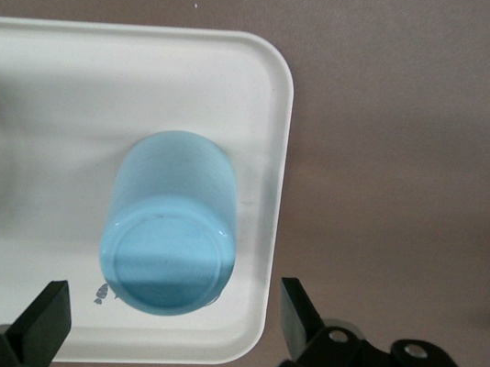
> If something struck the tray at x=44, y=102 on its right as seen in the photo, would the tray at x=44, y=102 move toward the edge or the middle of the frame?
The edge.
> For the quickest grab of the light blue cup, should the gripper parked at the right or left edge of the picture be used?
Left.
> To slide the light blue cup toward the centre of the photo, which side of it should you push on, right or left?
Left.
